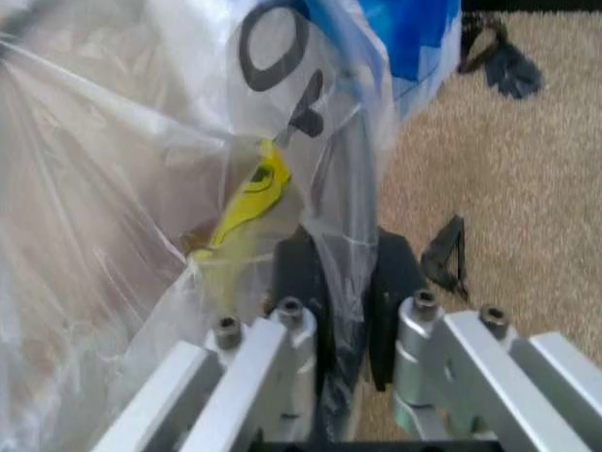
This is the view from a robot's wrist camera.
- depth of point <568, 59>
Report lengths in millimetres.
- Maybe 346 mm.
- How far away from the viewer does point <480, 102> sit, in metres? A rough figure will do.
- 0.36 m.
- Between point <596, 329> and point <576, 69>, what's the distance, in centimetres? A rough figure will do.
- I get 21 cm.
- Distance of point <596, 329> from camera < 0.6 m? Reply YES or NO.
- YES
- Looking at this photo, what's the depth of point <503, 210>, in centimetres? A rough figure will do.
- About 32 cm from the camera.
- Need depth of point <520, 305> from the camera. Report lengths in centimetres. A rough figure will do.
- Somewhere near 29 cm.
